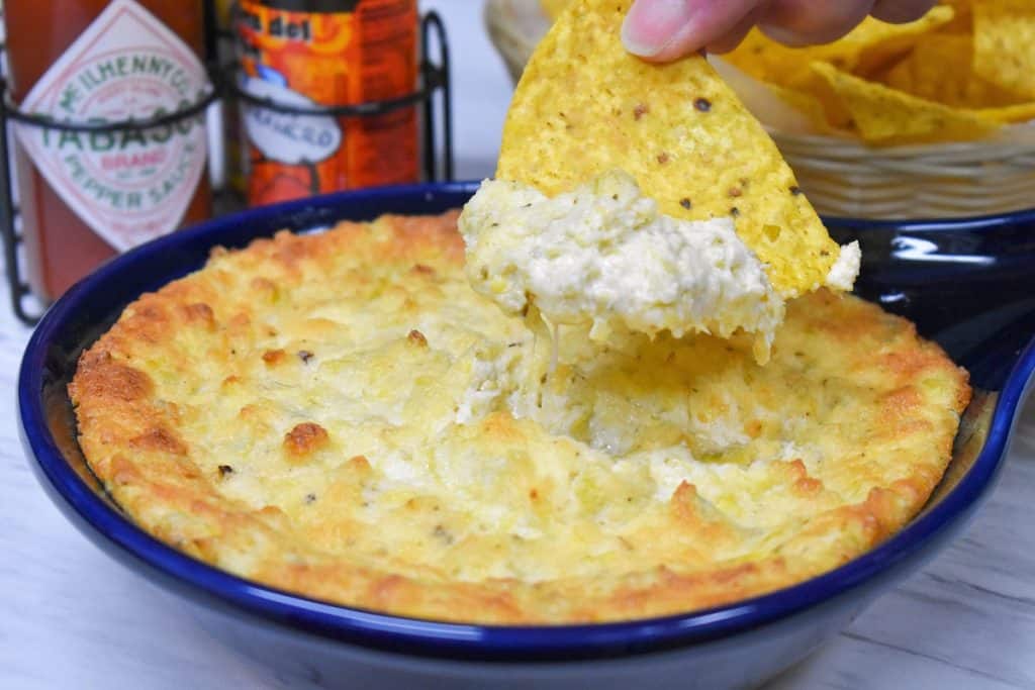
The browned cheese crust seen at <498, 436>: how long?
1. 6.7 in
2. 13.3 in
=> 1
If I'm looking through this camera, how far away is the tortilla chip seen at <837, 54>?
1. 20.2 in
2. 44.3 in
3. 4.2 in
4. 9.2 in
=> 1
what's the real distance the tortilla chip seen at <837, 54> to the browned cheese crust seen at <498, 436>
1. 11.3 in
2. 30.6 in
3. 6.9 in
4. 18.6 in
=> 3
